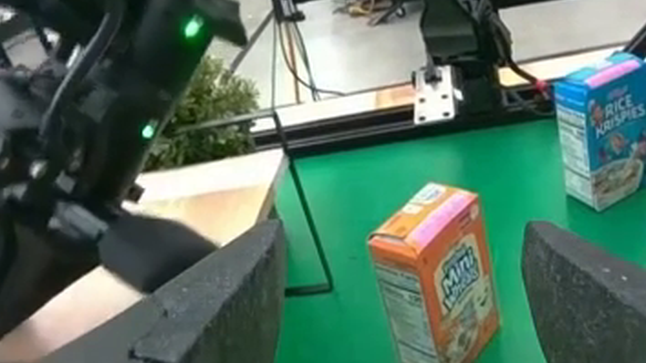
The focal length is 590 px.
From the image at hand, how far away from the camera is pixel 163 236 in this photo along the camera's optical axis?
0.279 m

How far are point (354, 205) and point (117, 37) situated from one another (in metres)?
0.392

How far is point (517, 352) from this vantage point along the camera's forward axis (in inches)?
16.71

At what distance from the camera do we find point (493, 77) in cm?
69.9

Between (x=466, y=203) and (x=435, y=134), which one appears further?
(x=435, y=134)

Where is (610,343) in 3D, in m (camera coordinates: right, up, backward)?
(0.037, -0.021, -0.076)

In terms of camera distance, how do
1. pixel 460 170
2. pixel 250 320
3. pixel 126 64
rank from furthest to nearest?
pixel 460 170 > pixel 126 64 > pixel 250 320

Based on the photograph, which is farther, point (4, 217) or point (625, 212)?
point (625, 212)

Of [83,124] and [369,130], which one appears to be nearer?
[83,124]

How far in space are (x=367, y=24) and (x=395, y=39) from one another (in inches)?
17.34

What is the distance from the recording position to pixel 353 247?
1.912 feet

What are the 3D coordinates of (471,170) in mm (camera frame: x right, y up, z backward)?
(162, 12, -638)

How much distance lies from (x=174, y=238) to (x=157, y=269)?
0.017 m

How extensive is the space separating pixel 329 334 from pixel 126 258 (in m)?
0.257

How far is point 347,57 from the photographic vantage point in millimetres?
3512

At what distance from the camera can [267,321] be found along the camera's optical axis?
9.4cm

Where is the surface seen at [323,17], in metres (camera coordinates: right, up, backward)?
(0.010, 1.218, -4.316)

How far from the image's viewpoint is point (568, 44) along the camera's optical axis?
114.86 inches

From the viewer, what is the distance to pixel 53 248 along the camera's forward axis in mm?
299

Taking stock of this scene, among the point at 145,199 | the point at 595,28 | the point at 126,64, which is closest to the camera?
the point at 126,64

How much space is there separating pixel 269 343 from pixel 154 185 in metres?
0.397

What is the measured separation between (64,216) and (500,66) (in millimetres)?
548

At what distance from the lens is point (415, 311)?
38.5cm
